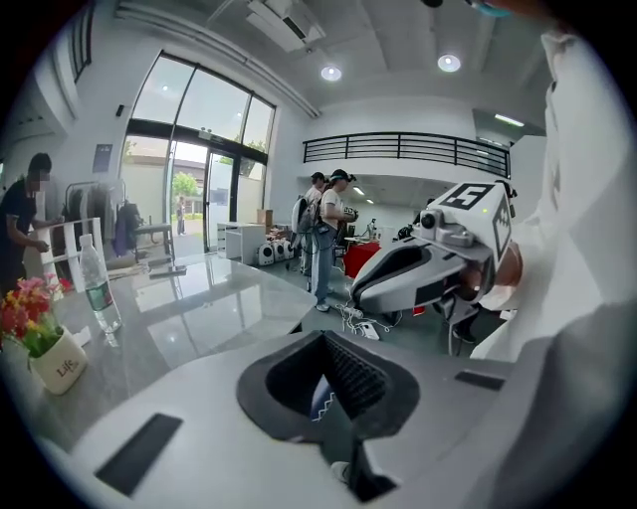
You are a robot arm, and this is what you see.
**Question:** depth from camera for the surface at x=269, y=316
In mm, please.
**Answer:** In camera coordinates, the surface at x=269, y=316 has a depth of 380mm.

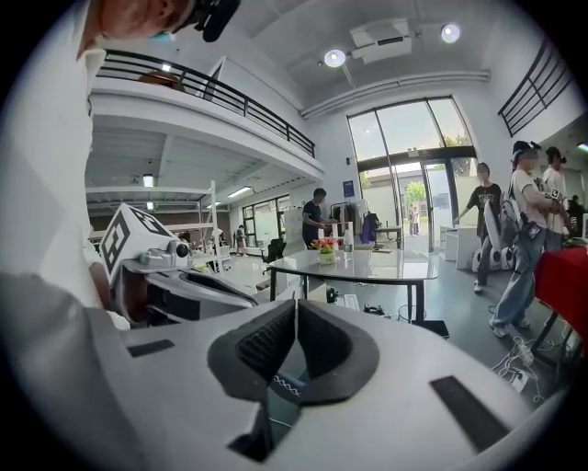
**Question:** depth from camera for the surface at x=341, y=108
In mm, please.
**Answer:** In camera coordinates, the surface at x=341, y=108 has a depth of 3559mm.

